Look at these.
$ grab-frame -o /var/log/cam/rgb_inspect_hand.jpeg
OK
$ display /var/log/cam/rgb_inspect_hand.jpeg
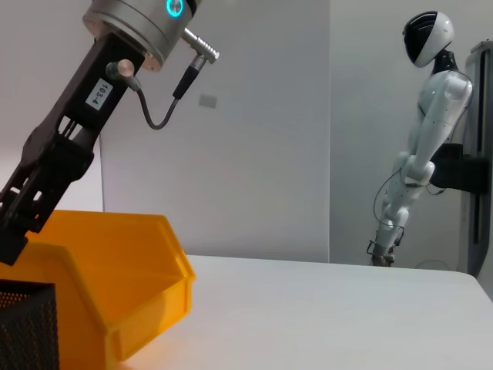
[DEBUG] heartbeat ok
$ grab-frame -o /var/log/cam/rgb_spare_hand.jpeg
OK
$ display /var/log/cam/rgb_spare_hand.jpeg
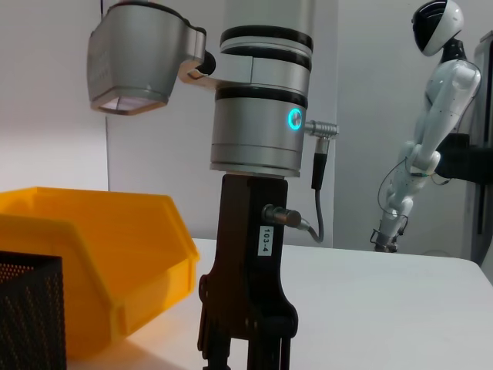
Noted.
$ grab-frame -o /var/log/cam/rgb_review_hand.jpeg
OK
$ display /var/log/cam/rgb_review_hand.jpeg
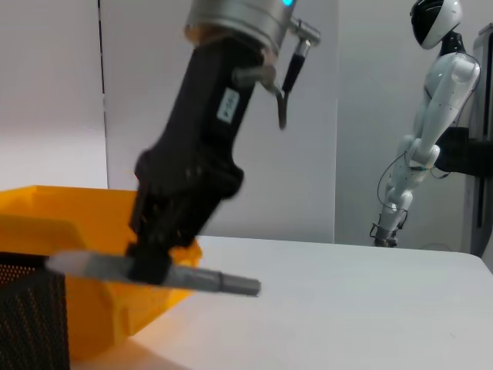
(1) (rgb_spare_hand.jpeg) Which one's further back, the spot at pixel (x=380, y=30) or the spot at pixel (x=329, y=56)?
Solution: the spot at pixel (x=380, y=30)
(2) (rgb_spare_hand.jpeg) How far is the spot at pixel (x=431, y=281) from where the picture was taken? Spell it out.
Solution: fifty-seven centimetres
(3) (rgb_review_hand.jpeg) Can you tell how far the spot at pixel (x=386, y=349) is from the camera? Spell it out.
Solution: forty centimetres
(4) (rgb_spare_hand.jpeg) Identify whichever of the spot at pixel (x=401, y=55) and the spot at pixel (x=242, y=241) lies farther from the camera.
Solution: the spot at pixel (x=401, y=55)
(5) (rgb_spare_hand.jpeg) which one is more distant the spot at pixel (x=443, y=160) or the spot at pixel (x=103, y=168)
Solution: the spot at pixel (x=443, y=160)
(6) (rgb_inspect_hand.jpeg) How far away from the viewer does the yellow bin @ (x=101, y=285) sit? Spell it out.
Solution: forty-eight centimetres
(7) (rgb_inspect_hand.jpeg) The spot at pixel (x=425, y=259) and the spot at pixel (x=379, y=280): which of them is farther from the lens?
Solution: the spot at pixel (x=425, y=259)
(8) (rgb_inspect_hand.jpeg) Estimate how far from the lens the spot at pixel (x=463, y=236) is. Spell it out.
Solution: one hundred ninety centimetres
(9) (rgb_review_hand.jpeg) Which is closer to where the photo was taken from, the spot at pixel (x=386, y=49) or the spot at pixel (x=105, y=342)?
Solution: the spot at pixel (x=105, y=342)
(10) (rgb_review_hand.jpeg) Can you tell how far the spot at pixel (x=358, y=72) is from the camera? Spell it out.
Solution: two hundred thirty-two centimetres
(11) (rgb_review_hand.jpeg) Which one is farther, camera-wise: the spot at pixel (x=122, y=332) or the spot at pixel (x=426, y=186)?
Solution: the spot at pixel (x=426, y=186)
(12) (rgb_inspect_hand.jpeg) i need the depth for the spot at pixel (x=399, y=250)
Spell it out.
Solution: two hundred twenty-seven centimetres
